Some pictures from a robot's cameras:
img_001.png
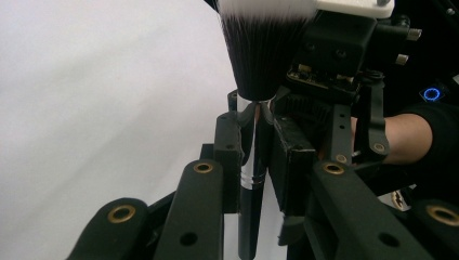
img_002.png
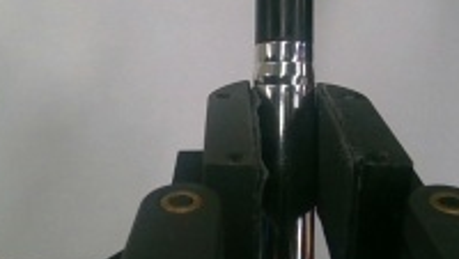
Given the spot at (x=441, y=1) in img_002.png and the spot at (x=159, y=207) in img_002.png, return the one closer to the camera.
The spot at (x=159, y=207) in img_002.png
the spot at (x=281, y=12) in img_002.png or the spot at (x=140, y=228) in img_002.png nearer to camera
The spot at (x=140, y=228) in img_002.png
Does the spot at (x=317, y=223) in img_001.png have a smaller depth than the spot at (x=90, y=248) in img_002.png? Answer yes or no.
Yes
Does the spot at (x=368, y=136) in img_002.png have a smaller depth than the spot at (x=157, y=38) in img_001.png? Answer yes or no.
Yes
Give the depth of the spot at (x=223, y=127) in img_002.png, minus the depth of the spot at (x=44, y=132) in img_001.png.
-81 millimeters
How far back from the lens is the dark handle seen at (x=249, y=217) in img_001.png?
111 millimeters
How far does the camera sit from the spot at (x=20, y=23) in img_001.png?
198 millimeters
